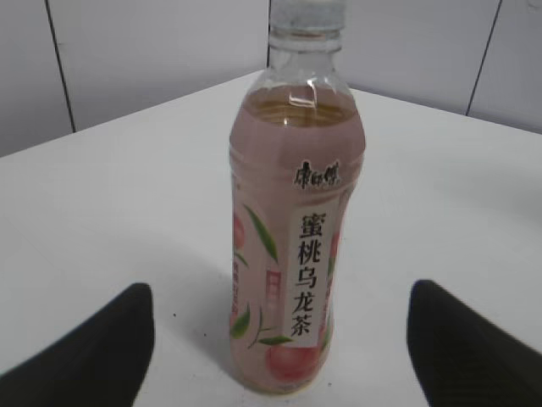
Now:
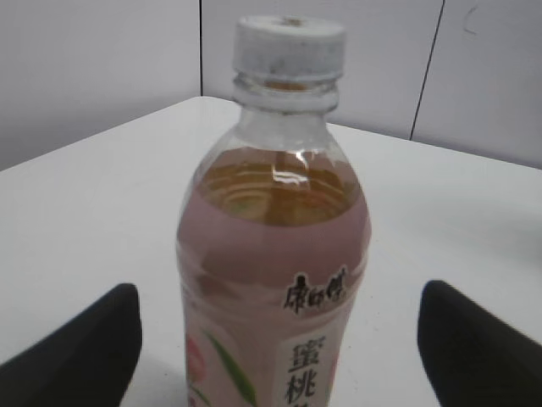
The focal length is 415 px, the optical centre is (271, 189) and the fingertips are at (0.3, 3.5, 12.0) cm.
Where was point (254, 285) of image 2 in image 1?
[274, 165]
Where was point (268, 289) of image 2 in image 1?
[283, 169]
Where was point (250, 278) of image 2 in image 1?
[272, 161]
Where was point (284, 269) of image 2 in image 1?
[295, 156]
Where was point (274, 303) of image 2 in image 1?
[288, 180]
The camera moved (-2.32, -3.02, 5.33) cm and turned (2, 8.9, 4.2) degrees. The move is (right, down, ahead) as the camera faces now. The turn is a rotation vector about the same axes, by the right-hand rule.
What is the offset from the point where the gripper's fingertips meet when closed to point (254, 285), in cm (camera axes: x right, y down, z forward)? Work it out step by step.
In image 1: (274, 165)
Lens distortion: small
With the camera's turn undone = (274, 165) rotated by (-2, -8.9, -4.2) degrees = (208, 182)
Shift in y = 182 - 285 = -103 px
Pixels from centre = 182 - 189 = -7 px
Depth = (focal length * move down - pixels from centre * move ahead) / shift = (415 * (-3.02) - (-7) * 5.33) / (-103) = (-1253.3 - (-37.31)) / (-103) = -1215.99 / (-103) = 11.8 cm
Right of the camera = (x - centre x) * depth / focal length = (254 - 271) * 11.8 / 415 = -0.5 cm
Down from the camera = (y - centre y) * depth / focal length = (285 - 189) * 11.8 / 415 = 2.7 cm
From the fingertips = (right, down, depth) - fingertips = (-0.5, 2.7, 11.8) - (0.3, 3.5, 12.0) = (-0.8, -0.8, -0.2) cm
Would the fingertips close on that exact spot? yes
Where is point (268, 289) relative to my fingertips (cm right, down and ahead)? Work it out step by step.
In image 1: (283, 169)
Lens distortion: small
With the camera's turn undone = (283, 169) rotated by (-2, -8.9, -4.2) degrees = (217, 185)
Shift in y = 185 - 289 = -104 px
Pixels from centre = 185 - 189 = -4 px
Depth = (focal length * move down - pixels from centre * move ahead) / shift = (415 * (-3.02) - (-4) * 5.33) / (-104) = (-1253.3 - (-21.32)) / (-104) = -1231.98 / (-104) = 11.8 cm
Right of the camera = (x - centre x) * depth / focal length = (268 - 271) * 11.8 / 415 = -0.1 cm
Down from the camera = (y - centre y) * depth / focal length = (289 - 189) * 11.8 / 415 = 2.8 cm
From the fingertips = (right, down, depth) - fingertips = (-0.1, 2.8, 11.8) - (0.3, 3.5, 12.0) = (-0.4, -0.7, -0.2) cm
Would the fingertips close on that exact spot? yes
